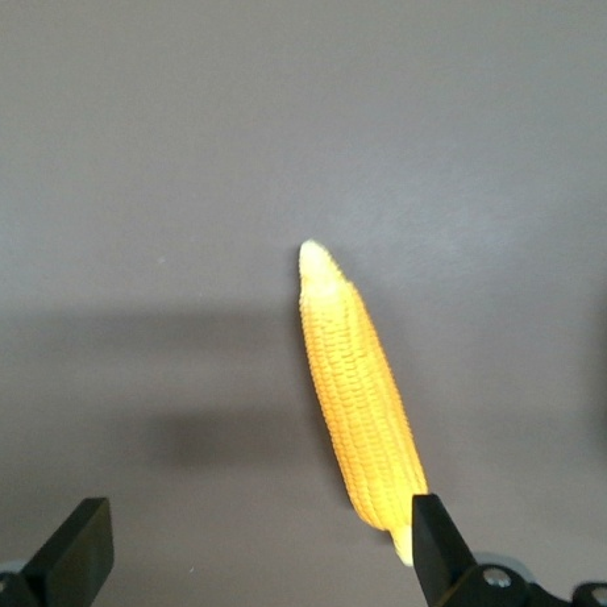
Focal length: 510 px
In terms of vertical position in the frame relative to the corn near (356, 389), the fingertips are further down.
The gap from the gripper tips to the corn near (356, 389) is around 13.8 cm.
